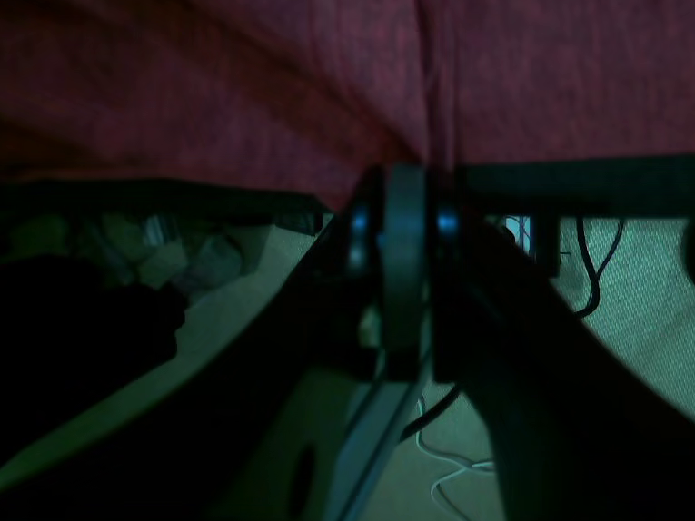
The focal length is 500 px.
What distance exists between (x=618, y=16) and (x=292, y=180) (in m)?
0.10

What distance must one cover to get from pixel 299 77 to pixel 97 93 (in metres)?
0.08

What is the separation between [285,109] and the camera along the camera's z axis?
14.7 centimetres

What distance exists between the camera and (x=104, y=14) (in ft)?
0.52

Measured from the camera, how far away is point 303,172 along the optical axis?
15.2cm

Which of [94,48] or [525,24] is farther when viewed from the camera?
[94,48]

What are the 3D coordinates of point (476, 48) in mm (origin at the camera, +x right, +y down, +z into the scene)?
(34, -55, 125)

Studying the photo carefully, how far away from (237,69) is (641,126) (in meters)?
0.11

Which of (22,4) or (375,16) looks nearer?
(375,16)

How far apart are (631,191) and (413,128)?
0.07 m

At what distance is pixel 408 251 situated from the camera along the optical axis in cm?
9.2

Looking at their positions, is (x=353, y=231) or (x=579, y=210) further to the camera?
(x=579, y=210)

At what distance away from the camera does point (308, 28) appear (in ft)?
0.43

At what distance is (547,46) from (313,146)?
7.0 centimetres

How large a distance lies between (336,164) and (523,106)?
0.06 meters

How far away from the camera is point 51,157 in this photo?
0.19 metres

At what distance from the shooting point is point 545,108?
12.6 centimetres

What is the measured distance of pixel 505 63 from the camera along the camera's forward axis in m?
0.12

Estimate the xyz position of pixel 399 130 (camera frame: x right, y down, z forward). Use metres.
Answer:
(0.014, -0.034, 0.128)

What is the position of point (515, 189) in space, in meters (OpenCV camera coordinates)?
(0.050, -0.021, 0.141)

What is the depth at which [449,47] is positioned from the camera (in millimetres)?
123
